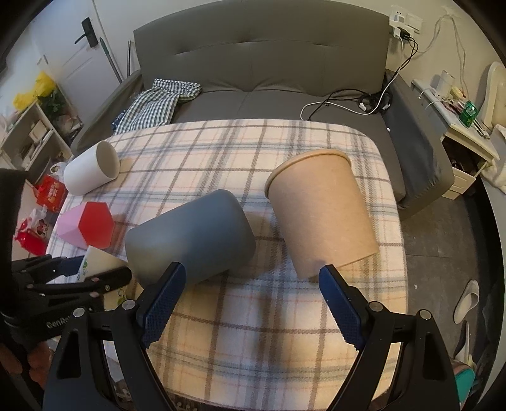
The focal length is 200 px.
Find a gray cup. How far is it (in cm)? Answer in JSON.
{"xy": [190, 237], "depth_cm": 14.0}
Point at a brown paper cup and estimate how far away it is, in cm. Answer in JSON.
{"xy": [323, 215], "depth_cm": 13.0}
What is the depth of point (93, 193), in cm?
26.4
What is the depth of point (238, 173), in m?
0.248
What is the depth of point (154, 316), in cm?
6.9
